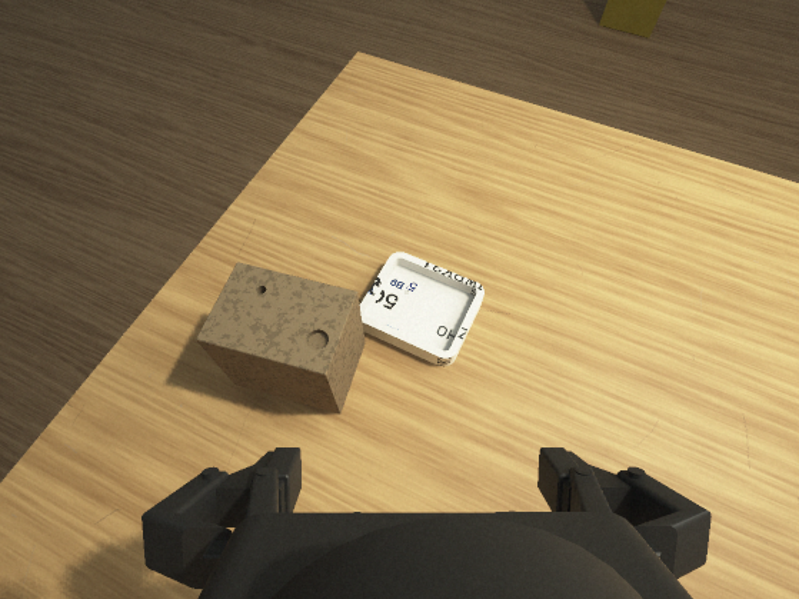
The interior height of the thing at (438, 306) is 1.0 cm.
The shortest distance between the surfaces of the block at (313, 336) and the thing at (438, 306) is 0.8 cm.
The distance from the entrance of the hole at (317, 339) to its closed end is 0.4 cm.
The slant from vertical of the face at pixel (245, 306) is 90°.
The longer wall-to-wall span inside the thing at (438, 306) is 6.7 cm.
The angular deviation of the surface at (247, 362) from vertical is 0°.
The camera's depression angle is 60°.
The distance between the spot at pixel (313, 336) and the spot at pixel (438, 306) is 11.6 cm.
